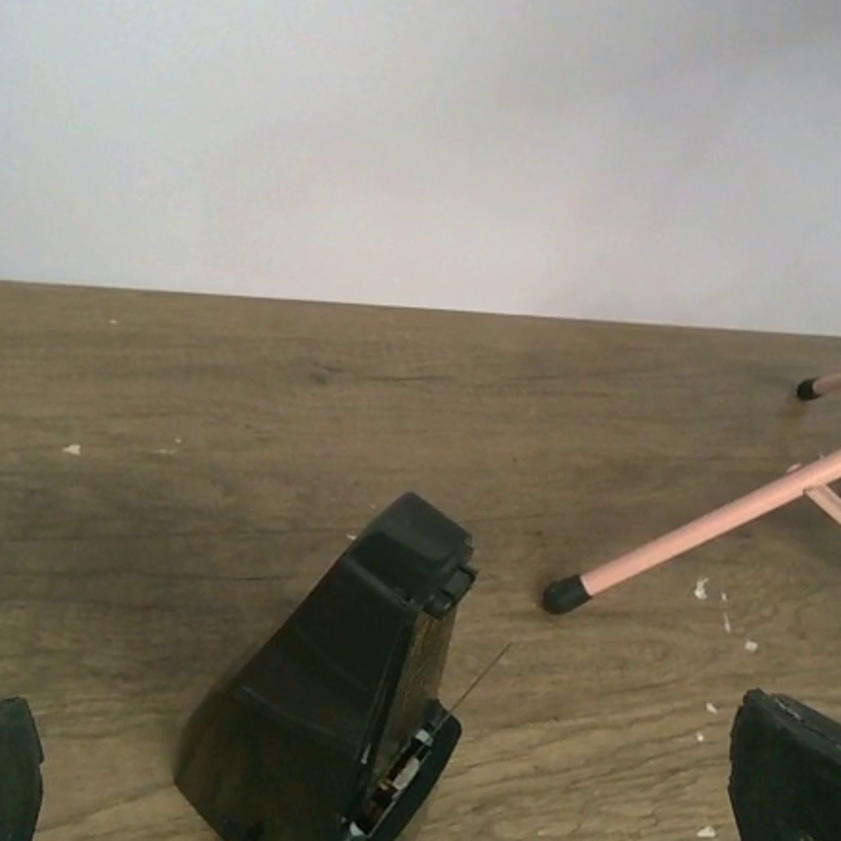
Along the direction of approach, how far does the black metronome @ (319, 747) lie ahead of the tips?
Approx. 12.1 centimeters.
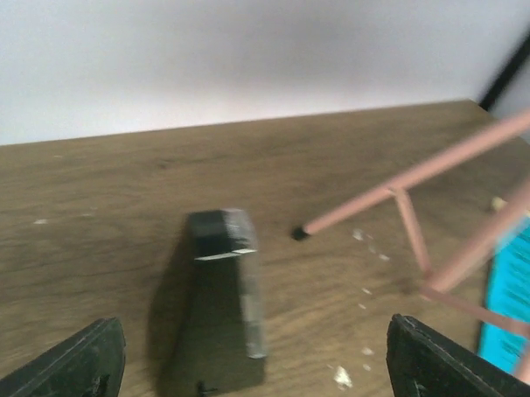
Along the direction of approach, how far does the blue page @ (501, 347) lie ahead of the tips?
Approx. 21.6 centimeters.
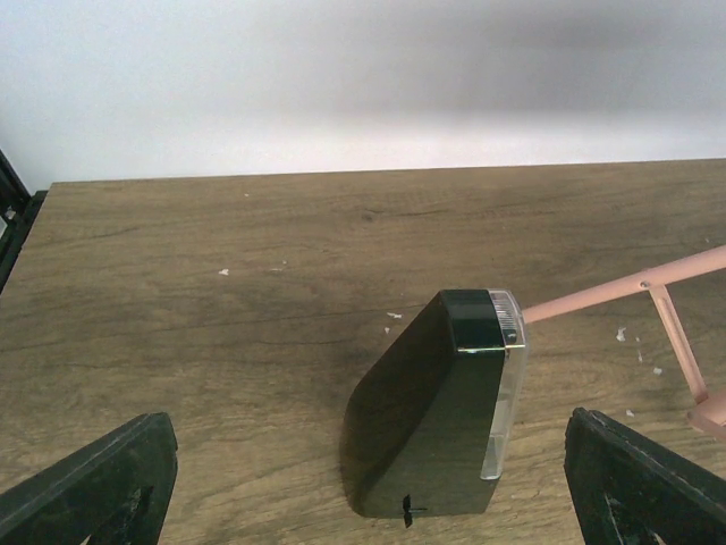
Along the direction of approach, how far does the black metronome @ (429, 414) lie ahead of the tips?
Approx. 10.5 centimeters.
